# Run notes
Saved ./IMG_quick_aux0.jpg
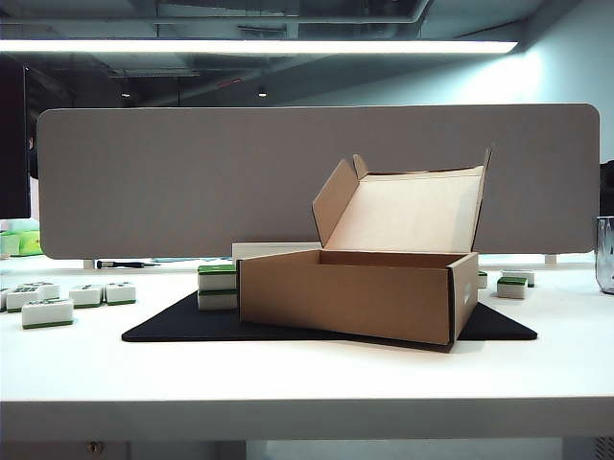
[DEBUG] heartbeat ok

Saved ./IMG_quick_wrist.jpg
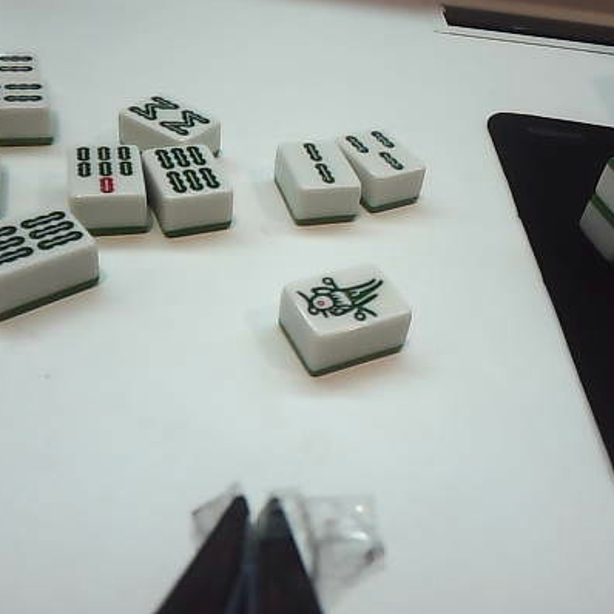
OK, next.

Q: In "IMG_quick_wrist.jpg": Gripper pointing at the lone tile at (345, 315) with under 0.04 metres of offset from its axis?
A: Nope.
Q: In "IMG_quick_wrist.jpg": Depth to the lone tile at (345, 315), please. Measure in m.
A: 0.265
